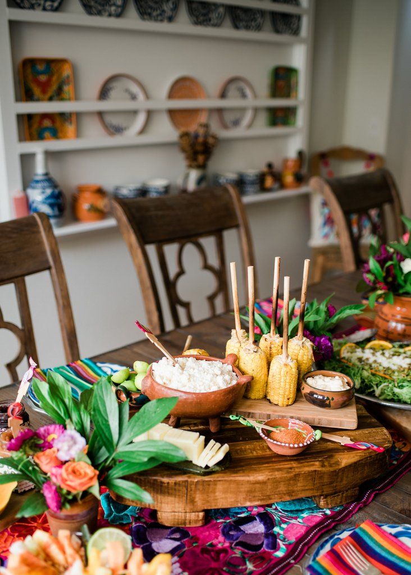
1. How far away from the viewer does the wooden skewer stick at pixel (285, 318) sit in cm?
About 164cm from the camera.
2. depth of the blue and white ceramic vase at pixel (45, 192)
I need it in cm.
Estimated at 298cm.
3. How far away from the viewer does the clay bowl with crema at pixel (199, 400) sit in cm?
155cm from the camera.
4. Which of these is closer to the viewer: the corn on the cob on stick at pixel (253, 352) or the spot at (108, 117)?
Closer: the corn on the cob on stick at pixel (253, 352)
